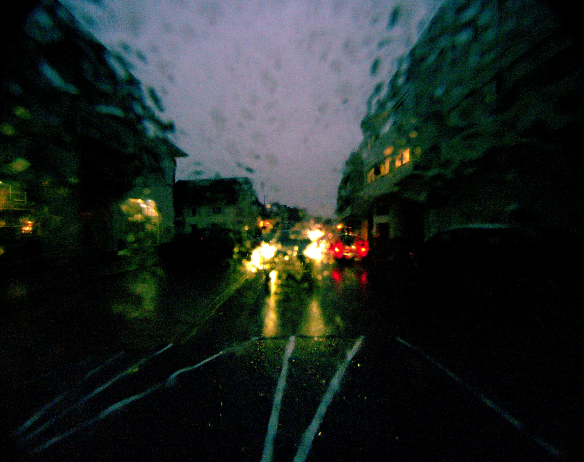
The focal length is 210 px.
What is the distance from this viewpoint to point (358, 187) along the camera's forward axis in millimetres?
24302

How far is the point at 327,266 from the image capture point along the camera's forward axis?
949 cm

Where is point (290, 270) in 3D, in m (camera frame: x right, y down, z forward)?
(-0.09, 1.12, 6.20)

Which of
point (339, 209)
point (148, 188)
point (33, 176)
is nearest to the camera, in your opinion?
point (33, 176)

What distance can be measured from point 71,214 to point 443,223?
52.7 ft

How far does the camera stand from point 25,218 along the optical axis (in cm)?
727

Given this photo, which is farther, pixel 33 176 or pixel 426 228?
pixel 426 228

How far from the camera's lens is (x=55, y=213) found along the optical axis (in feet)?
23.9

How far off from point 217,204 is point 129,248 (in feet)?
61.0

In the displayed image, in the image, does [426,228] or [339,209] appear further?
[339,209]

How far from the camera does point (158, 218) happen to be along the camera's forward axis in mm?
13487

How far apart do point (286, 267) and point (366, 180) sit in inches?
585

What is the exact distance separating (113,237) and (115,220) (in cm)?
83

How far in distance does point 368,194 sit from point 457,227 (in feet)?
29.0

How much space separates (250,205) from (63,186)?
2743 cm

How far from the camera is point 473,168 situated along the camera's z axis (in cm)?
818

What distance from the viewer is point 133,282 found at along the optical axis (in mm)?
6642

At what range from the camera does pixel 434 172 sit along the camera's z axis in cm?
948

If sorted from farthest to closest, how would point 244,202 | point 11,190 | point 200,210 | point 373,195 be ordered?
point 244,202
point 200,210
point 373,195
point 11,190

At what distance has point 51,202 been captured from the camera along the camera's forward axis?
23.5ft

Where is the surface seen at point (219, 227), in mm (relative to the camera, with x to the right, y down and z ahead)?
(-12100, -995, 33707)

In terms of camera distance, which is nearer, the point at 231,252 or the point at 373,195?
the point at 231,252

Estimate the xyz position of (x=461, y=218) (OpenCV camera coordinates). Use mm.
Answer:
(7418, -666, 9035)
